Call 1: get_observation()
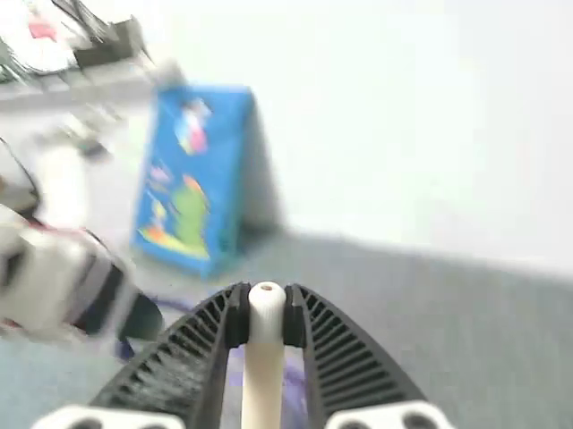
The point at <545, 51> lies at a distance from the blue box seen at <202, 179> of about 17.4 inches.
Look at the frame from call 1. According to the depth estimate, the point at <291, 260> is 22.6 inches from the camera.
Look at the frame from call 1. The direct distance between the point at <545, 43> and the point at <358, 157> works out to 9.2 inches.
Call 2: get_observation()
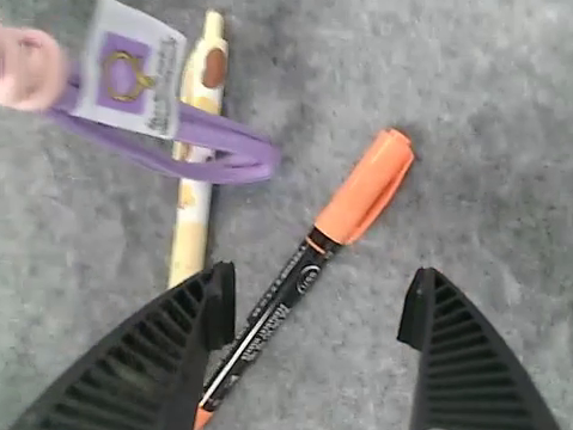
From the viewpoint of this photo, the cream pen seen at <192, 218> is 7.5 inches away.
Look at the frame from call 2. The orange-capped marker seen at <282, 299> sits 7.2 inches from the camera.
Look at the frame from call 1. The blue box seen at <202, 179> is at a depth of 23.5 inches.
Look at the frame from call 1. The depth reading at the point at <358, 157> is 20.9 inches.
